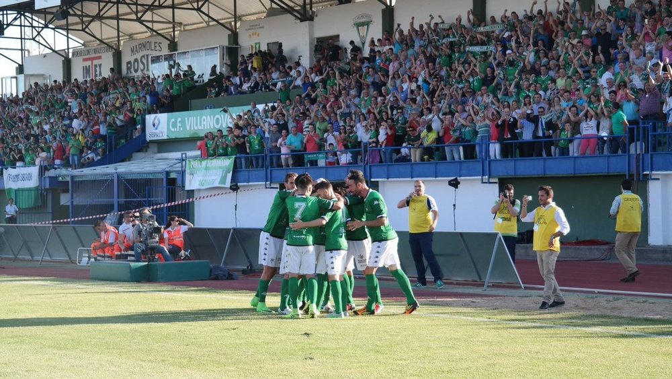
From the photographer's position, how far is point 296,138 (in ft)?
102

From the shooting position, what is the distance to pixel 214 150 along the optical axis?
111ft

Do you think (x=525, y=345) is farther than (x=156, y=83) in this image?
No

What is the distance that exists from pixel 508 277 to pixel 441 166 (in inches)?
393

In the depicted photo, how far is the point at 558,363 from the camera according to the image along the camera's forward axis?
9.12 meters

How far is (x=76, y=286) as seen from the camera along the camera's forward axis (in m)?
18.6

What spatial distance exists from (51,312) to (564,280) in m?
10.0

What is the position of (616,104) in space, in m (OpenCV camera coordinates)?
(6.91, -2.10, 23.30)

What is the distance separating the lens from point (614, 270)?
68.4ft

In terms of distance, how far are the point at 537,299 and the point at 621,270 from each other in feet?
20.9

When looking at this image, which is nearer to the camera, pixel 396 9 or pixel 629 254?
pixel 629 254

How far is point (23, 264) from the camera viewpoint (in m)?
26.3

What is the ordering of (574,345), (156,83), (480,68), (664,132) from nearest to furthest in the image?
(574,345)
(664,132)
(480,68)
(156,83)

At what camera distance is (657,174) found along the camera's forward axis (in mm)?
23188

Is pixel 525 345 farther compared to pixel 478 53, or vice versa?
pixel 478 53

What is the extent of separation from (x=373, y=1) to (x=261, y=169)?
9.49 meters

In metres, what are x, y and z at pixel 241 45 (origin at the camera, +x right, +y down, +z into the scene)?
(-4.35, -6.63, 43.59)

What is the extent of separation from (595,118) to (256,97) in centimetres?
1595

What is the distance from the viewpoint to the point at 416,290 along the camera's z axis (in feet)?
56.7

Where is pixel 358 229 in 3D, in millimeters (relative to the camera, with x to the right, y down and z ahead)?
(317, 558, 13312)

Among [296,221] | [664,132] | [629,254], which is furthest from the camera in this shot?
[664,132]

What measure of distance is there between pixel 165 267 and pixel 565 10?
15089 millimetres

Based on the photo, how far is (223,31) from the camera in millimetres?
44656
